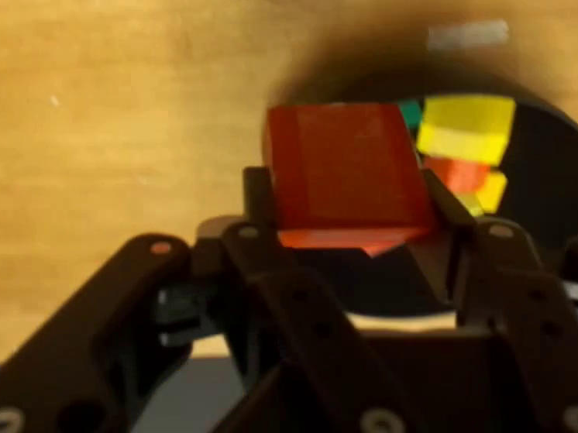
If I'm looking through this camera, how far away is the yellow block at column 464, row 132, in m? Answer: 0.271 meters
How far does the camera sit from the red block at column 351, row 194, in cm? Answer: 14.9 centimeters
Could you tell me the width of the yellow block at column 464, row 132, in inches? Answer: 1.6 inches
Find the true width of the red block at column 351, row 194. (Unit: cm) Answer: 4.0 centimeters
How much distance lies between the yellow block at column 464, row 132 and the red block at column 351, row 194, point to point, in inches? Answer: 5.7 inches
